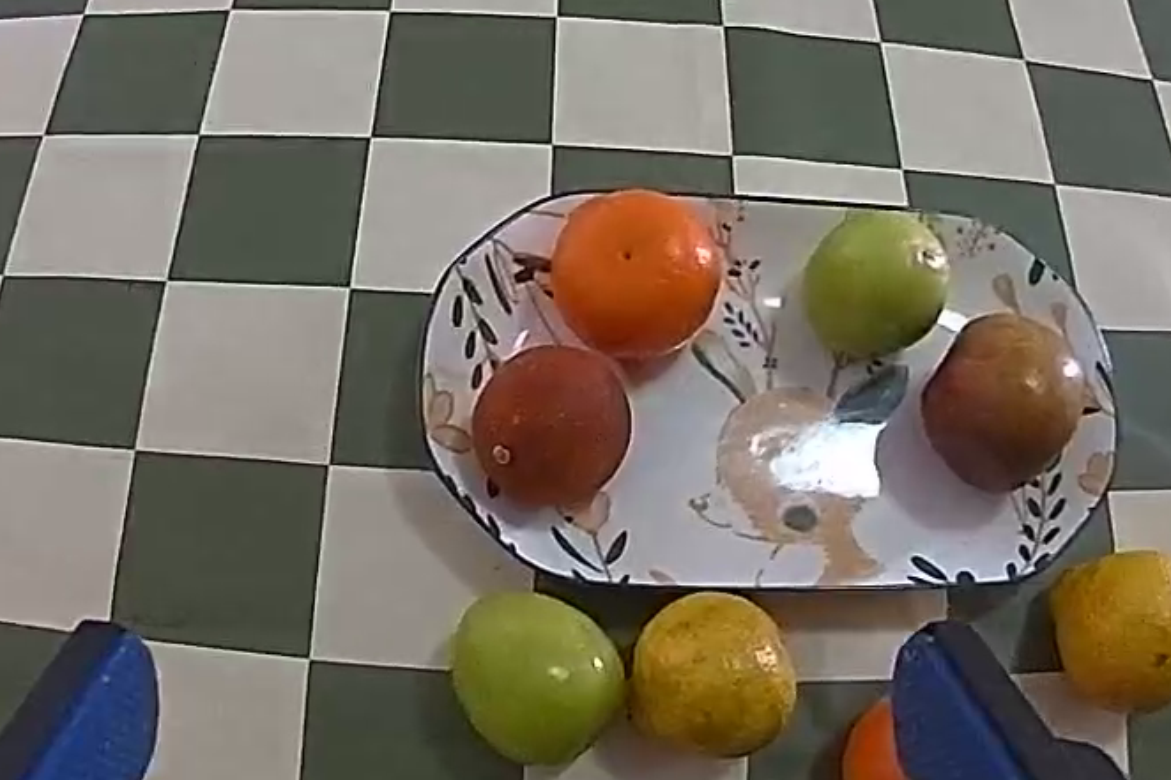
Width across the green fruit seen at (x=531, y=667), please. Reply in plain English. 0.059 m
